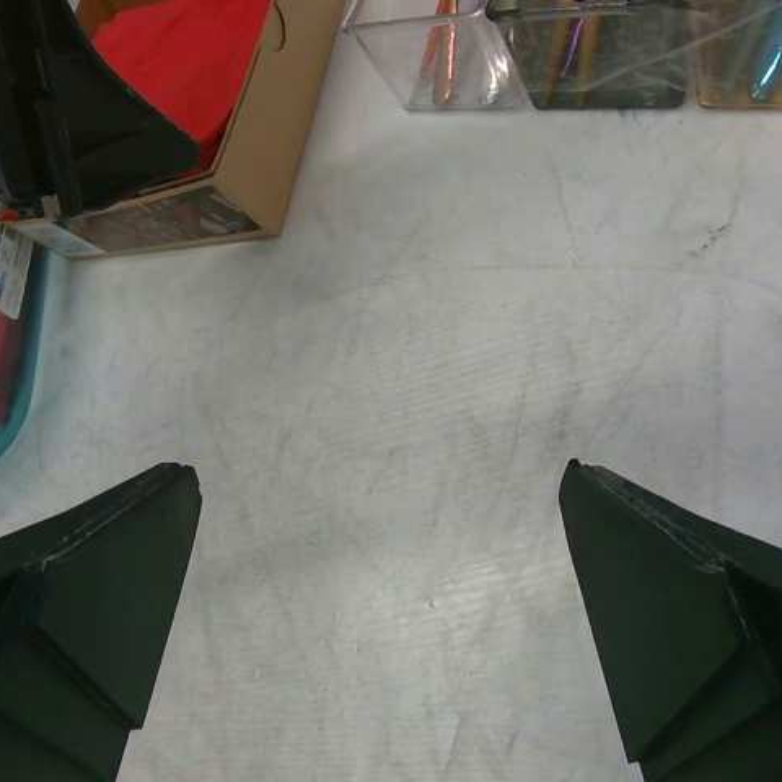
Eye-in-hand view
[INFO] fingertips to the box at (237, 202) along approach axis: 227 mm.
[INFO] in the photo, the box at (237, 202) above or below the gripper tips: Above.
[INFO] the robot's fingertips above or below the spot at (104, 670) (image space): Above.
